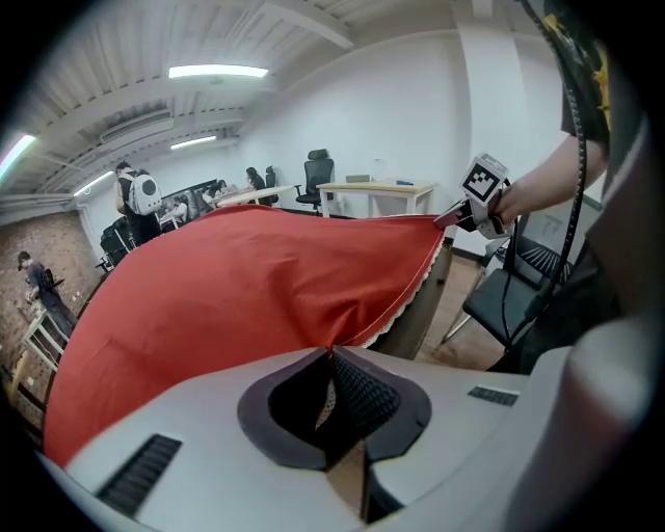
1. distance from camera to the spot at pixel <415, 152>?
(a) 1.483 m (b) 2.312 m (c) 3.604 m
a
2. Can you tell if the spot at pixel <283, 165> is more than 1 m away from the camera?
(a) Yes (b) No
a
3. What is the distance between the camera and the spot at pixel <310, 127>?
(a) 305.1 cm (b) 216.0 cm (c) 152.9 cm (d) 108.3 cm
b
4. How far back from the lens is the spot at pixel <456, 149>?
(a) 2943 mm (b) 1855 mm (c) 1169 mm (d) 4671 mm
c
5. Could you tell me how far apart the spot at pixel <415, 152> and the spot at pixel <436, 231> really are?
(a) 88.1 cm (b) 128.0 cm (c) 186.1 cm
c
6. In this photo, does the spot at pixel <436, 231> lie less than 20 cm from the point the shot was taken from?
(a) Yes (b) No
b
